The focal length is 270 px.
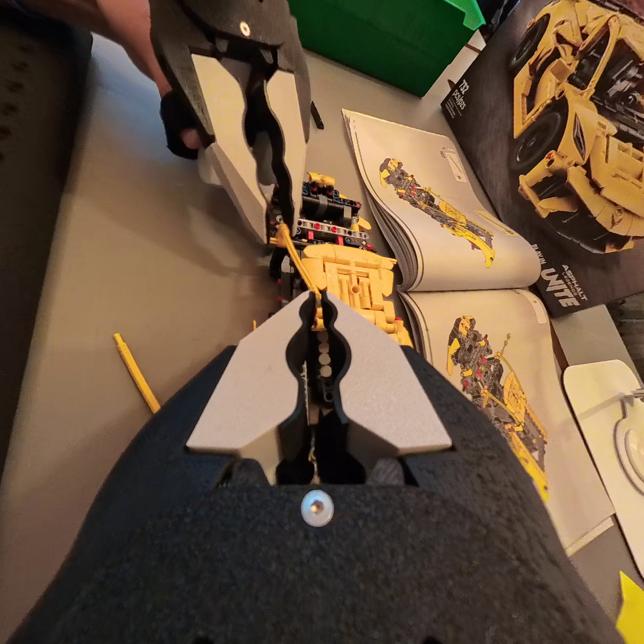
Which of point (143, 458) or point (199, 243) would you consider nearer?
point (143, 458)

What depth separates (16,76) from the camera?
0.621 feet

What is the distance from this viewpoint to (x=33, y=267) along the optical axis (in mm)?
166

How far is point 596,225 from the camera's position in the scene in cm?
30.8

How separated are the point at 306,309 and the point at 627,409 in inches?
18.30

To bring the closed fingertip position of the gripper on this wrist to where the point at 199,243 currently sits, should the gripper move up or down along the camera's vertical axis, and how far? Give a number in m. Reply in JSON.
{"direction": "up", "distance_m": 0.049}

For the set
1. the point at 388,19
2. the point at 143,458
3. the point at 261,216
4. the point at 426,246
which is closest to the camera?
the point at 143,458

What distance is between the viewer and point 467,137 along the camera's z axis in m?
0.415

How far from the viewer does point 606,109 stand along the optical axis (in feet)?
0.945

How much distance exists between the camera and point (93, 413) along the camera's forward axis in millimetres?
160

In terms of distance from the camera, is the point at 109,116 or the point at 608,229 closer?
the point at 109,116

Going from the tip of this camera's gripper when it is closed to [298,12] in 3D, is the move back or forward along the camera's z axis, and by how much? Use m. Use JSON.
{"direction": "forward", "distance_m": 0.176}

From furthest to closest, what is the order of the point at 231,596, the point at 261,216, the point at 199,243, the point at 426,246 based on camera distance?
the point at 426,246, the point at 199,243, the point at 261,216, the point at 231,596

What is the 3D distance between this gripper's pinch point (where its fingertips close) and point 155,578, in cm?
12.6

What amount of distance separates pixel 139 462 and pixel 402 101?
0.536 meters

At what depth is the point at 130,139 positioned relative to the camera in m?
0.229

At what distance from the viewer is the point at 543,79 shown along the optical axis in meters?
0.328

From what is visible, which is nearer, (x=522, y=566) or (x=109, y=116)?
(x=522, y=566)

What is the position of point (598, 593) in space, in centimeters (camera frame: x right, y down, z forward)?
(25.0, 24.5, 24.4)

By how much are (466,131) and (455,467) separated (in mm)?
519

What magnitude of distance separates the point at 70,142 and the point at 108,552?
28.3cm

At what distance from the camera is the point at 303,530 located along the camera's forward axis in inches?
1.84

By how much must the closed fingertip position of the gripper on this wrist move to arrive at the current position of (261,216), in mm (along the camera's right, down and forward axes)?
(-39, -55, 27)

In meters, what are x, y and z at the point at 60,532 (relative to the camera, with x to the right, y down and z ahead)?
(-0.135, 0.109, 0.140)

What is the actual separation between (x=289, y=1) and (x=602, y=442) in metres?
0.627

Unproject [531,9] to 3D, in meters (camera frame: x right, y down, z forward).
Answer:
(0.253, -0.378, 0.327)

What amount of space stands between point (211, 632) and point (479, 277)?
323 millimetres
